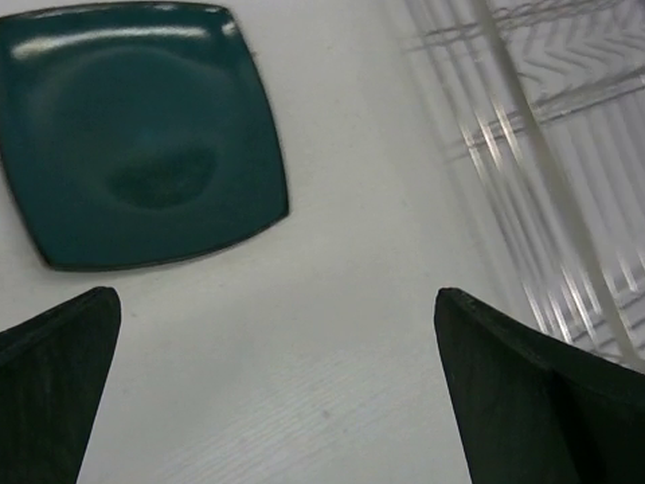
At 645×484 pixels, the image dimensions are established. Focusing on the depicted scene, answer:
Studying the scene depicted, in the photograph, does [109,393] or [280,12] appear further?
[280,12]

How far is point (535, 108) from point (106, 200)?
1.521ft

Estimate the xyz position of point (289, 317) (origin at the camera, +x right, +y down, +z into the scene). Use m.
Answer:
(-0.025, 0.057, 0.394)

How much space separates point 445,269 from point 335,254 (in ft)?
0.370

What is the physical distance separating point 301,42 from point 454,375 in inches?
15.01

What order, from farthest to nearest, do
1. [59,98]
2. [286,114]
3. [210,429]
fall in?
[286,114], [210,429], [59,98]

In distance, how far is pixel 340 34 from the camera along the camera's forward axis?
0.473 m

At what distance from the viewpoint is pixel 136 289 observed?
1.130 feet

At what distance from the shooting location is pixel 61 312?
0.118 meters

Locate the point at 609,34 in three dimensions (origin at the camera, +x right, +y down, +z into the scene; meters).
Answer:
(0.363, -0.263, 0.678)

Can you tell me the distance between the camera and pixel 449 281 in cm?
47.5

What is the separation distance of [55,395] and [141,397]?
0.242 metres

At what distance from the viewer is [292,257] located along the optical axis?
1.330 ft

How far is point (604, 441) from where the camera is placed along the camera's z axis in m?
0.070

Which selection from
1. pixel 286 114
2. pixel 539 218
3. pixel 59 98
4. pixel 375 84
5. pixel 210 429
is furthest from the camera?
pixel 539 218

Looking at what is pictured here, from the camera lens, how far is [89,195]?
322mm

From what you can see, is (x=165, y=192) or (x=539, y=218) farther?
(x=539, y=218)

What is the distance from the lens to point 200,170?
0.361 metres

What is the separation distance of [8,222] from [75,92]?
0.306 feet

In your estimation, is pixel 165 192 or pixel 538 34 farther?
pixel 538 34

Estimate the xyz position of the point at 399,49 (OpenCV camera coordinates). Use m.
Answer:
(0.073, -0.184, 0.503)

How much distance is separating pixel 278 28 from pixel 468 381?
38.9 cm

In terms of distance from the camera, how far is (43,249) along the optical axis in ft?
0.993
